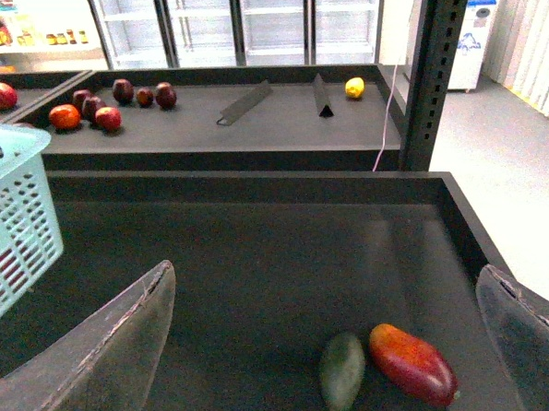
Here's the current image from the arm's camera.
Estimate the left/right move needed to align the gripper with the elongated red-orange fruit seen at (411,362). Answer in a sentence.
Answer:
Centering the tool tip on the elongated red-orange fruit seen at (411,362) calls for a sideways translation of 13.6 centimeters to the right.
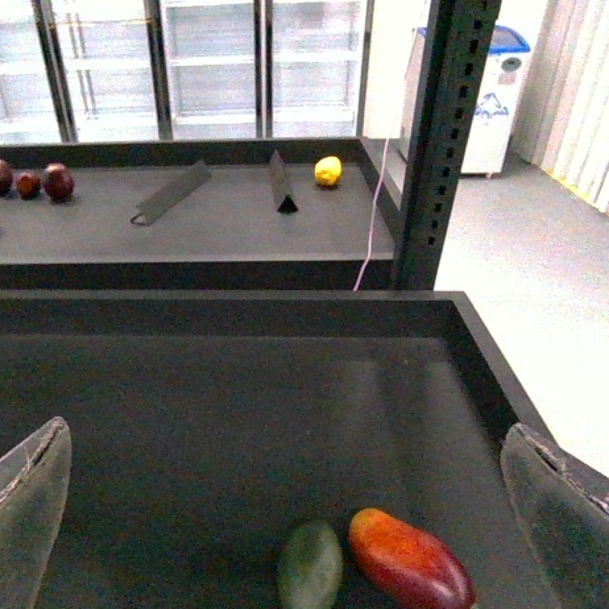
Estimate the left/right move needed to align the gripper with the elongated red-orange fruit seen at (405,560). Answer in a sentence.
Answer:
Centering the tool tip on the elongated red-orange fruit seen at (405,560) calls for a sideways translation of 13.5 centimeters to the right.
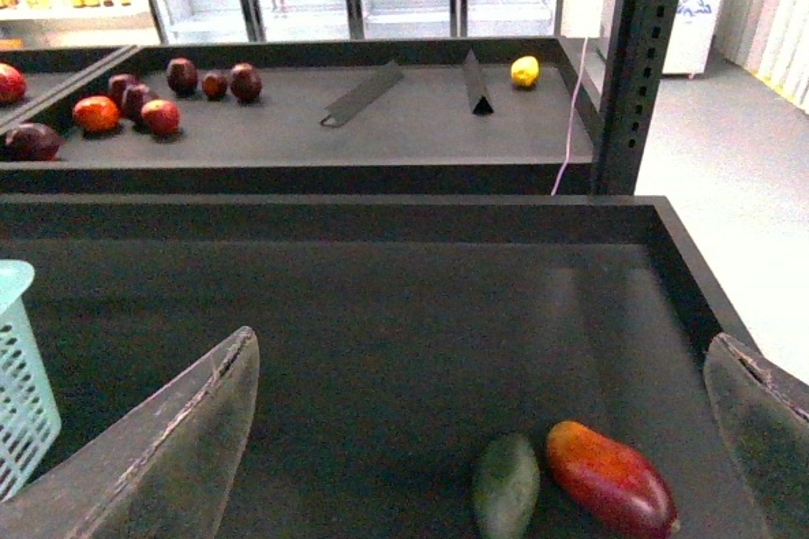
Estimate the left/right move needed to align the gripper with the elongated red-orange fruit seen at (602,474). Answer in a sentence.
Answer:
Centering the tool tip on the elongated red-orange fruit seen at (602,474) calls for a sideways translation of 13.3 centimeters to the right.
